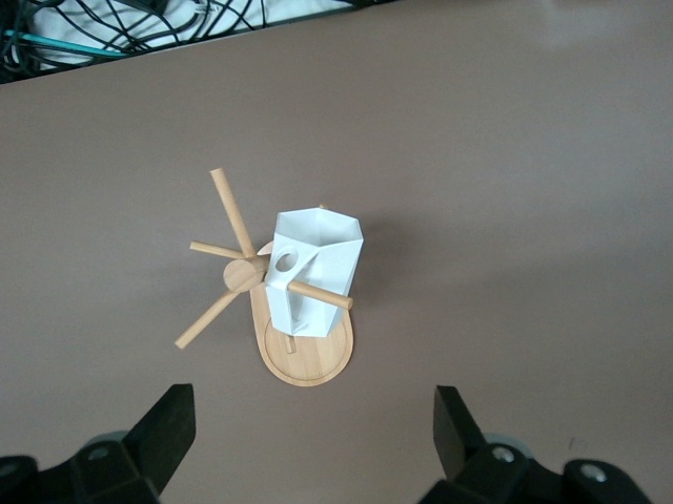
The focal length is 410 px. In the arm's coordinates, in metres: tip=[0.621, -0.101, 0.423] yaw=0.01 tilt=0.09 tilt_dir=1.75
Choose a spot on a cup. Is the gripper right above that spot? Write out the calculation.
Cup: at (315, 268)
Going straight down, the gripper lands at: (333, 322)
Error right in the picture ≈ -0.011 m
Error up in the picture ≈ 0.051 m
Picture right, in the arm's axes = (cos(yaw), sin(yaw)) = (cos(0.01), sin(0.01)) = (1.000, 0.010)
Picture up, in the arm's axes = (-sin(yaw), cos(yaw)) = (-0.010, 1.000)
Move = error right * picture right + error up * picture up = -0.011 * (1.000, 0.010) + 0.051 * (-0.010, 1.000) = (-0.012, 0.051) m
New position = tip + move = (0.621, -0.101) + (-0.012, 0.051) = (0.609, -0.050) m
Length of the move = sqrt((-0.012)^2 + 0.051^2) = 0.052 m
Lined up (within 0.02 m)? 0.052 >= 0.02, so no
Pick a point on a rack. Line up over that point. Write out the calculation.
Rack: at (305, 362)
Going straight down, the gripper lands at: (333, 322)
Error right in the picture ≈ -0.049 m
Error up in the picture ≈ -0.093 m
Picture right, in the arm's axes = (cos(yaw), sin(yaw)) = (cos(0.01), sin(0.01)) = (1.000, 0.010)
Picture up, in the arm's axes = (-sin(yaw), cos(yaw)) = (-0.010, 1.000)
Move = error right * picture right + error up * picture up = -0.049 * (1.000, 0.010) + (-0.093) * (-0.010, 1.000) = (-0.048, -0.093) m
New position = tip + move = (0.621, -0.101) + (-0.048, -0.093) = (0.573, -0.194) m
Length of the move = sqrt((-0.048)^2 + (-0.093)^2) = 0.105 m
Lined up already (within 0.02 m)? 0.105 >= 0.02, so no
